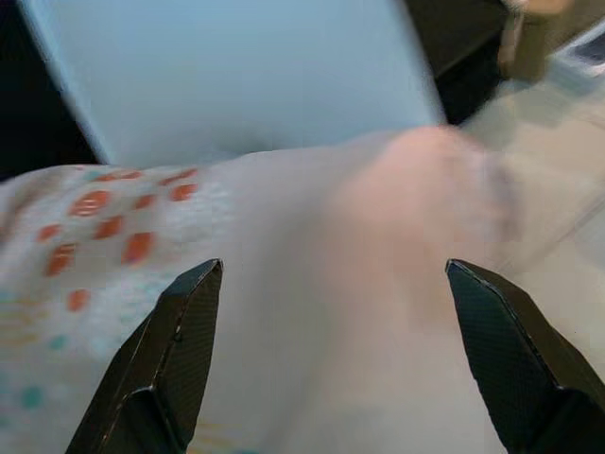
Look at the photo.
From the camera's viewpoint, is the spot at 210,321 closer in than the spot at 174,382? no
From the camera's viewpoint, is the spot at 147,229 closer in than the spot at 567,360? no
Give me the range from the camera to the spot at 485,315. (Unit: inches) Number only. 3.6
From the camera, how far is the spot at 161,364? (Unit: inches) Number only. 2.8
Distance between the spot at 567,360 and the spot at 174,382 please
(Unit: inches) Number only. 2.9
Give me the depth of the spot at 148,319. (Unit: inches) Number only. 3.2
